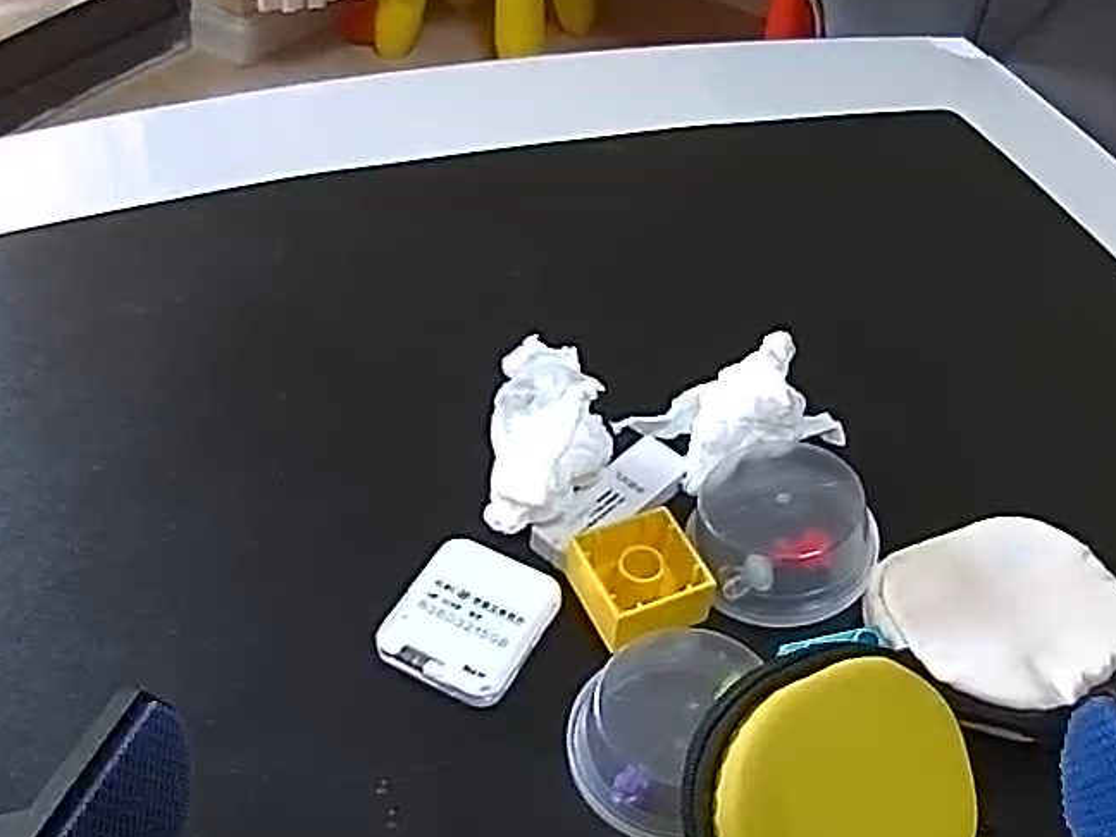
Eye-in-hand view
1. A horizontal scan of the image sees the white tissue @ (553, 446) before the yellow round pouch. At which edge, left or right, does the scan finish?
right
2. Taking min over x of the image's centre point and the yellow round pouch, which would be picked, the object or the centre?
the centre
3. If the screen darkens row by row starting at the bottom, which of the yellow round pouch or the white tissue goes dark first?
the yellow round pouch
